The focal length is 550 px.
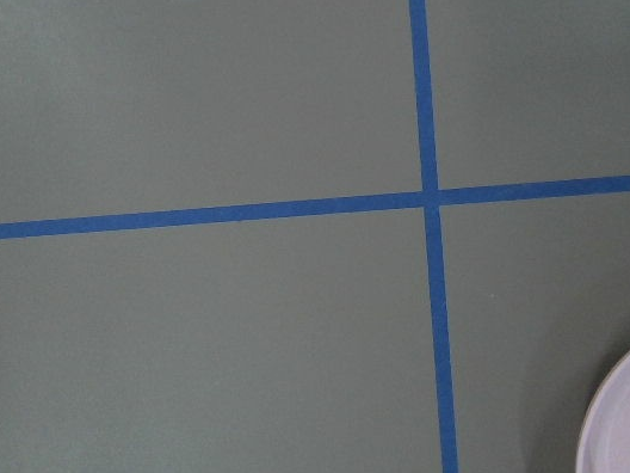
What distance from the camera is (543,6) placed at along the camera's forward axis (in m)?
0.346

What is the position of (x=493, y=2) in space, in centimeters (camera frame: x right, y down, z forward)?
(11.2, -14.7, 34.7)

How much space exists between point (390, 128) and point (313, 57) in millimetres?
67

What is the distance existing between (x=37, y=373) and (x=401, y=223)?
264 millimetres

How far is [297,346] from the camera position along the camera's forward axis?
1.198 ft

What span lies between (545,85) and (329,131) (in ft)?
0.453

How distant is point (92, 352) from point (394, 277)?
20.7 cm

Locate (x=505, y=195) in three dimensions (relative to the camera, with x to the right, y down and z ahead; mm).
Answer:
(121, -26, 355)

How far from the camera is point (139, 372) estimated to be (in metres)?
0.369

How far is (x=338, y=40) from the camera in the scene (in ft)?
1.152

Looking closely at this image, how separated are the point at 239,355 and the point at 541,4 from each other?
0.968 ft

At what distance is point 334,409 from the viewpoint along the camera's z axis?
367 mm

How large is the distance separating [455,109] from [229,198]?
15.5 cm

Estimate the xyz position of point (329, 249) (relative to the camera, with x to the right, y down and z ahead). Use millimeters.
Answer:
(10, 8, 360)

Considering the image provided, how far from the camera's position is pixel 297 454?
1.212 feet

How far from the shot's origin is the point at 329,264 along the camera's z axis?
0.361 meters

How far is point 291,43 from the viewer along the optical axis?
35.2cm

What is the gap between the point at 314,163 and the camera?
35.7cm

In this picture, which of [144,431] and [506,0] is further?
[144,431]
